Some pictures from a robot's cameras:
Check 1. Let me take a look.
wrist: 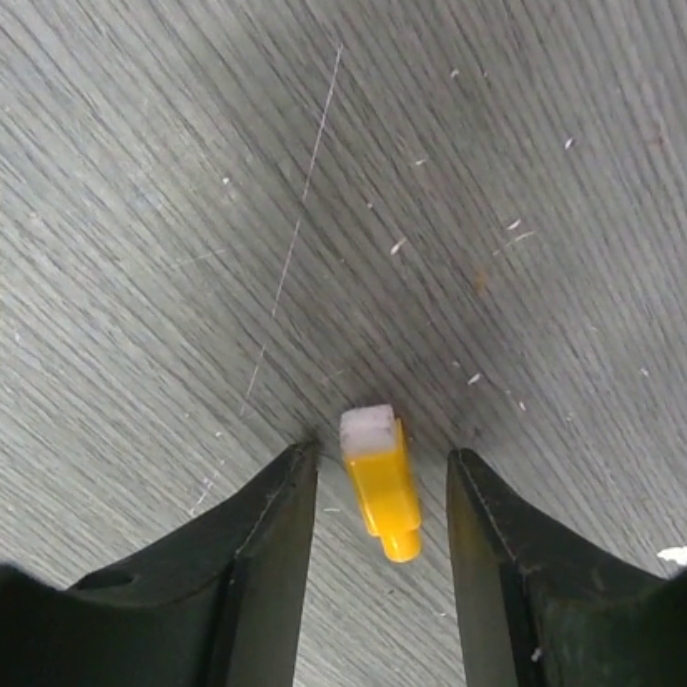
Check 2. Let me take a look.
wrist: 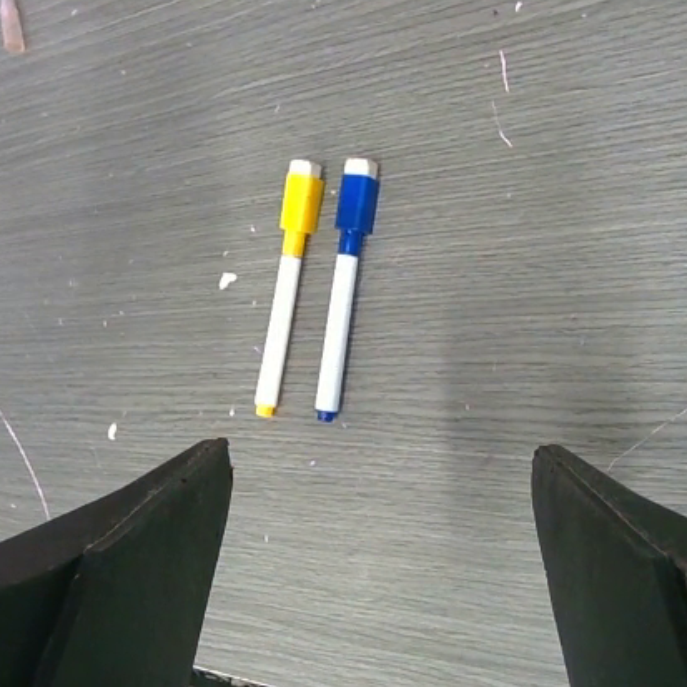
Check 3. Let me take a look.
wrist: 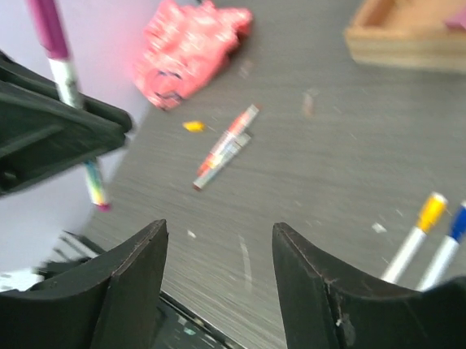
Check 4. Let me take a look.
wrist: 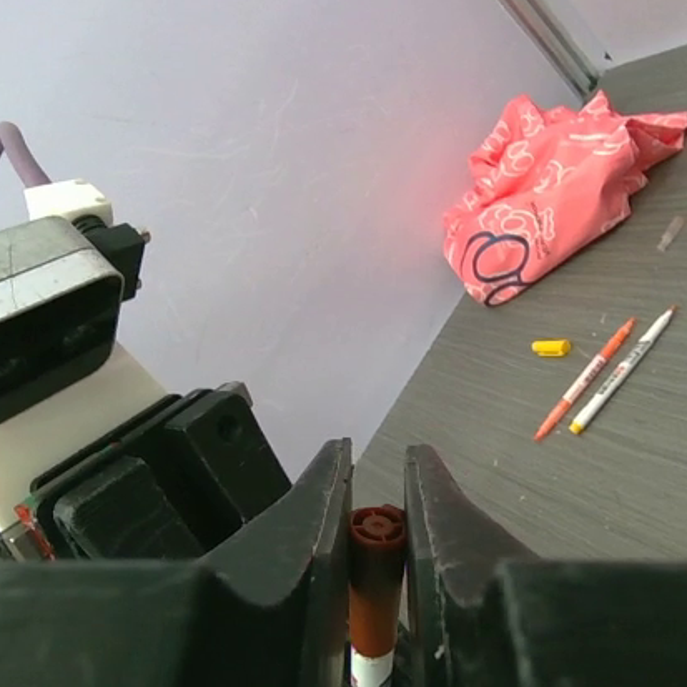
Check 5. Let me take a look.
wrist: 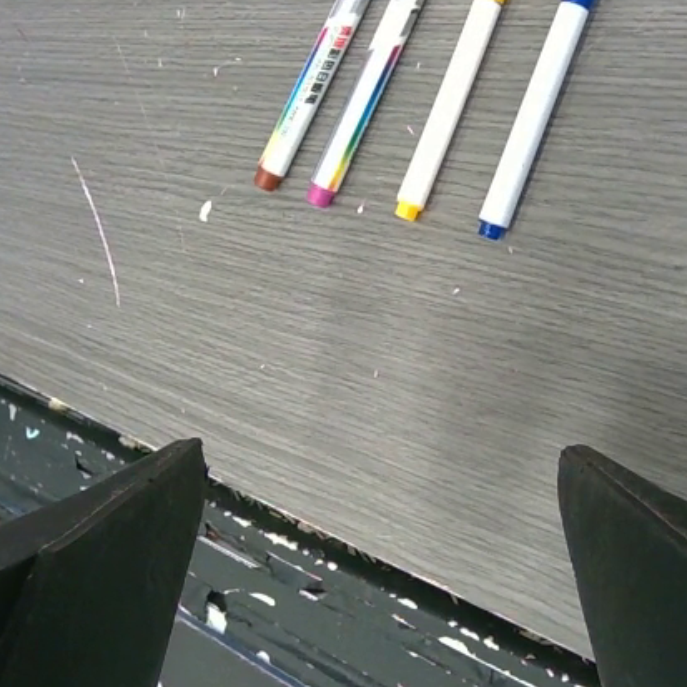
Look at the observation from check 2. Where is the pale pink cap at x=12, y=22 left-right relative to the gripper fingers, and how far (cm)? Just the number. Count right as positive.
-21.2
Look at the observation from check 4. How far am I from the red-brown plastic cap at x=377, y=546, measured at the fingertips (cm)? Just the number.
3.6
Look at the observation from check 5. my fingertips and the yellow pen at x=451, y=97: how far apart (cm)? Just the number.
12.8
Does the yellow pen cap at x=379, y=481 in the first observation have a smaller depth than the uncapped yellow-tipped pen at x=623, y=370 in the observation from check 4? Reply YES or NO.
YES
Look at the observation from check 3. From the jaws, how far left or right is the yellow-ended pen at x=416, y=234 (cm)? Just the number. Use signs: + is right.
20.1
